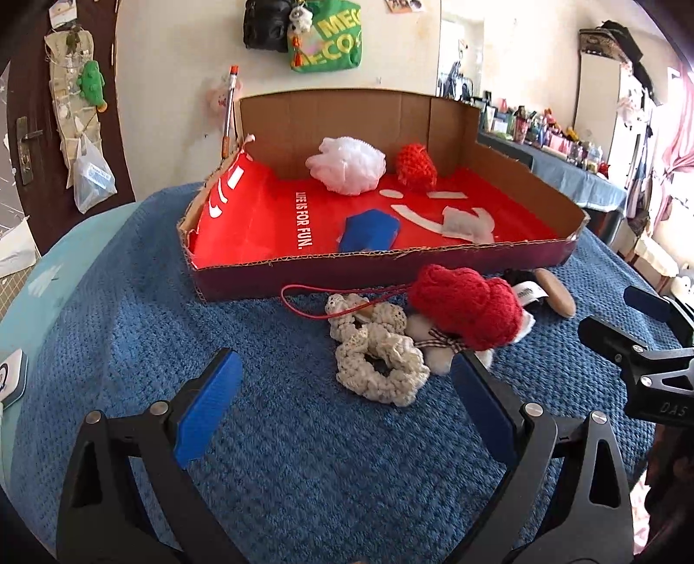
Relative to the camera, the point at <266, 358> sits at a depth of 5.9 inches.
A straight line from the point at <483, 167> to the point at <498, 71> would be 57.6 inches long.
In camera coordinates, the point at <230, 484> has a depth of 3.5 inches.
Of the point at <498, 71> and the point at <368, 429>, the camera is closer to the point at <368, 429>.
